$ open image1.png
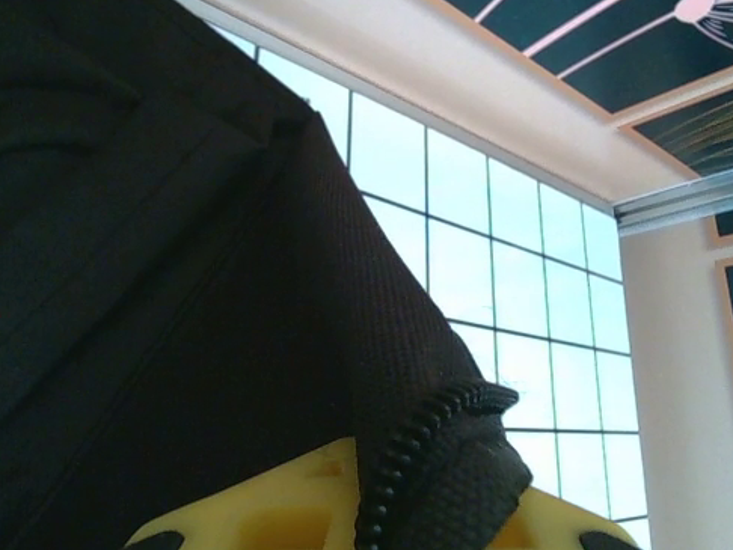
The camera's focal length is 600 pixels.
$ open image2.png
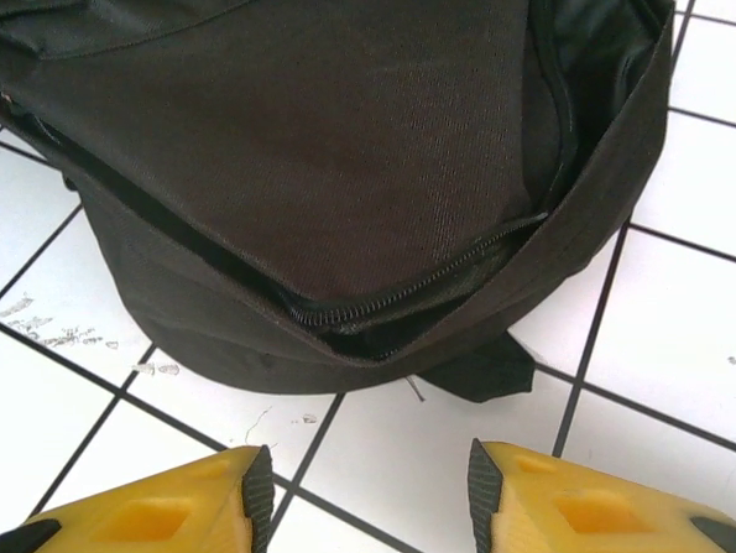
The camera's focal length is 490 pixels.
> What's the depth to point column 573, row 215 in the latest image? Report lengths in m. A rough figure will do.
0.16
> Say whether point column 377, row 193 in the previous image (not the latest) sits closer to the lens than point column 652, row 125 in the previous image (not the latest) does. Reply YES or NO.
YES
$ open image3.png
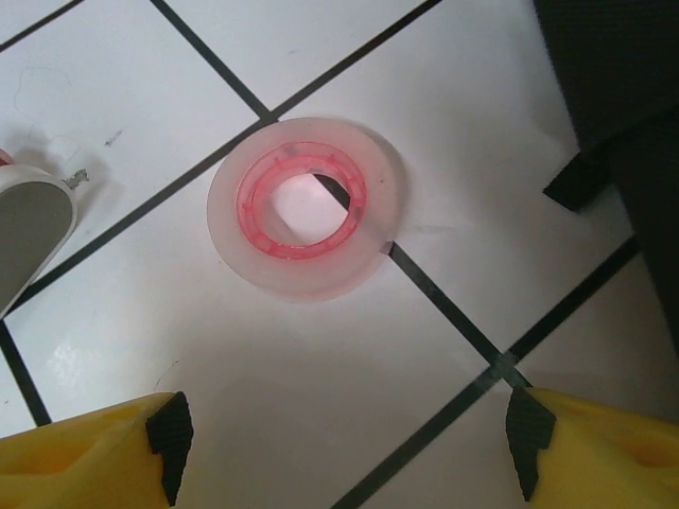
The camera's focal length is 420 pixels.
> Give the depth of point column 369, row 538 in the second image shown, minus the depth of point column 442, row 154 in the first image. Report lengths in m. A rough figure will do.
-0.42
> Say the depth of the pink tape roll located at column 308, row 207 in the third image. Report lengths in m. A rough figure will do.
0.12
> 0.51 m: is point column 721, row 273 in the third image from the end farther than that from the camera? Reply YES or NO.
YES
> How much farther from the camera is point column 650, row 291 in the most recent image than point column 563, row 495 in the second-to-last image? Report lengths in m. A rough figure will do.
0.04
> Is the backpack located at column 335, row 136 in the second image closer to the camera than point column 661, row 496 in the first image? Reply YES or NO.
YES
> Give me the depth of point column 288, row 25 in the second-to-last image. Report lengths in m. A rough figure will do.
0.21
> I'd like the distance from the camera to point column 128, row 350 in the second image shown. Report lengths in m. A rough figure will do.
0.25
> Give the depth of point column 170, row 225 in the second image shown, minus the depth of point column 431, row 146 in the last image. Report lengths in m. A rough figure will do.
0.03
